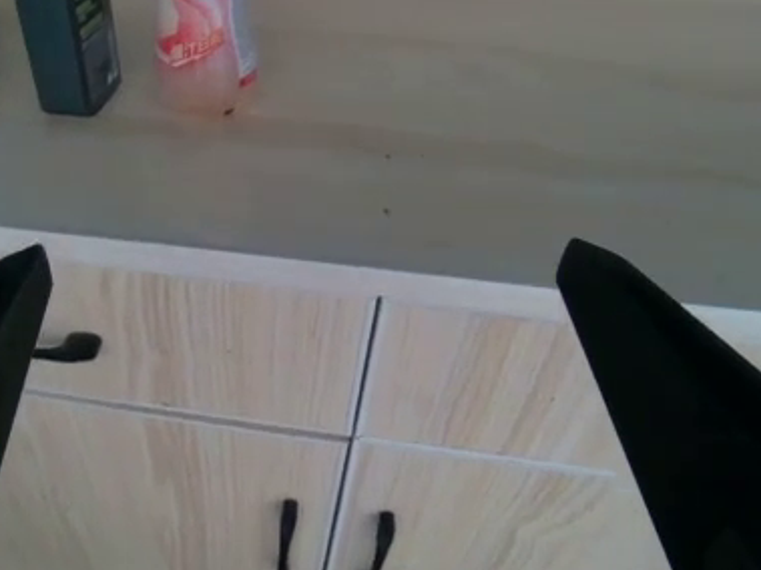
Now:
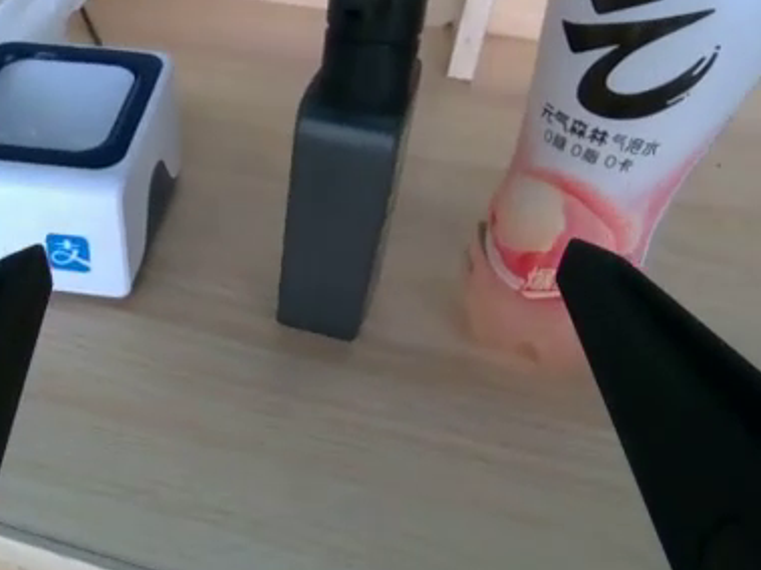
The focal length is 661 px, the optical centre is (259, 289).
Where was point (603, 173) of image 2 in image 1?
out of view
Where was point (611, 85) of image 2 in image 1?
out of view
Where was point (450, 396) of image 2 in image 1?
[153, 143]
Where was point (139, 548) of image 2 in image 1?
out of view
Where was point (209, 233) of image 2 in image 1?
[14, 76]
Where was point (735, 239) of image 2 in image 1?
[379, 50]
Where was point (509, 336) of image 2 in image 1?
[185, 102]
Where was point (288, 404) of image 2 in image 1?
[49, 155]
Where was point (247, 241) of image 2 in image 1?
hidden
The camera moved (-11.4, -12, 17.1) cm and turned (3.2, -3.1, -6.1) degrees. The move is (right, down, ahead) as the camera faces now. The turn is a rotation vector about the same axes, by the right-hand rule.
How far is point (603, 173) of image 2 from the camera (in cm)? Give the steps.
Match in image 1: out of view, so can't triangulate
Estimated depth ≈ 20.7 cm
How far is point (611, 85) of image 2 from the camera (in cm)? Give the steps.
Match in image 1: out of view, so can't triangulate
Estimated depth ≈ 19.0 cm
